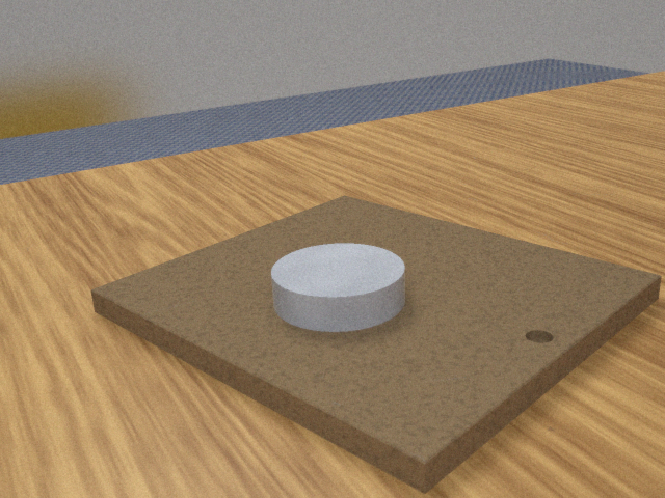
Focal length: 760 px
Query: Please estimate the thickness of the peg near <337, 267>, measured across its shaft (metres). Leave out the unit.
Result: 0.05
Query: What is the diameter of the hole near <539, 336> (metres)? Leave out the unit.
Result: 0.01
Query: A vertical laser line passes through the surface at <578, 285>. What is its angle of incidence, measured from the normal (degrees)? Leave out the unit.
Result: 0
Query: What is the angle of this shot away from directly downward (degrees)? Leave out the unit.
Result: 68
